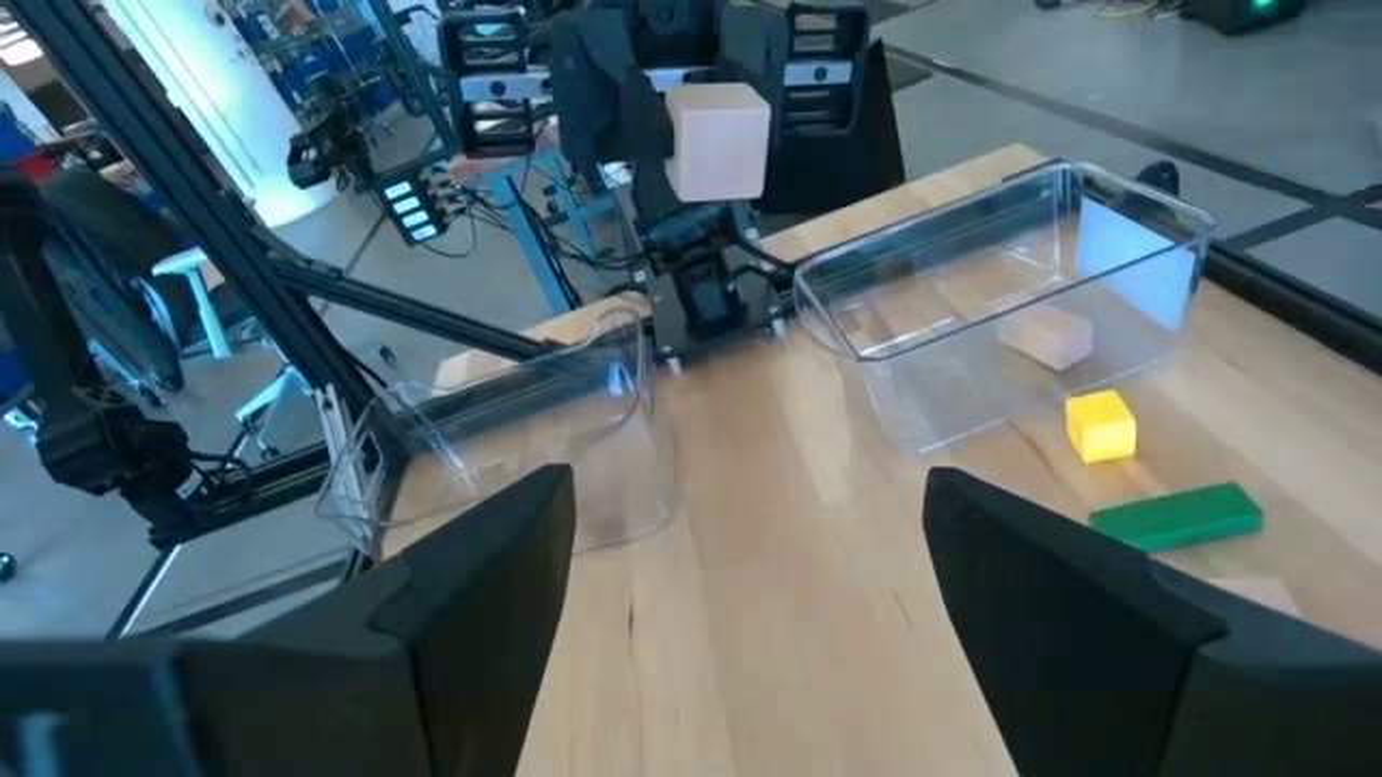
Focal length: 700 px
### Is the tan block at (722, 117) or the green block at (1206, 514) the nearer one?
The tan block is the nearer one.

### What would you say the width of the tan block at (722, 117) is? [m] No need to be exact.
It's about 0.04 m across.

